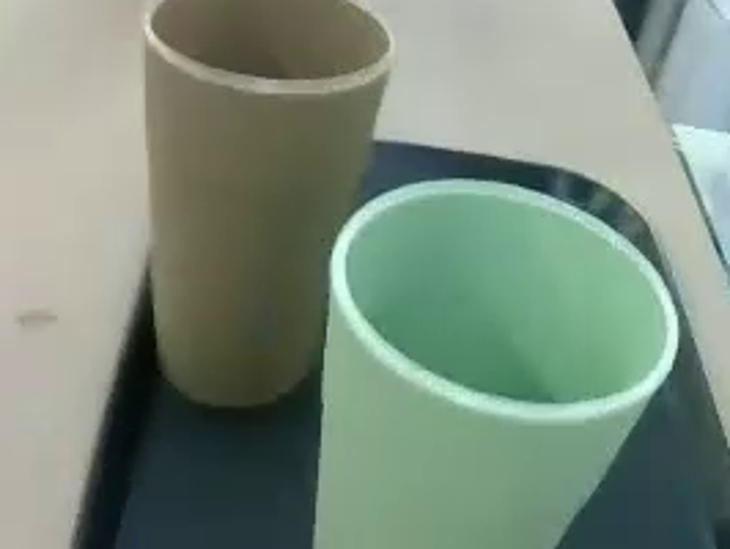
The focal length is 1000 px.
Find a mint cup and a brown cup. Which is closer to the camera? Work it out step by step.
Mint cup: pixel (484, 429), depth ~ 20.9 cm
Brown cup: pixel (256, 182), depth ~ 30.6 cm
Compare the depths: 20.9 < 30.6
Closer to the camera: mint cup
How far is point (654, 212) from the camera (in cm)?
59.0
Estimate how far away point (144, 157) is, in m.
0.514
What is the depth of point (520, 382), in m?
0.296
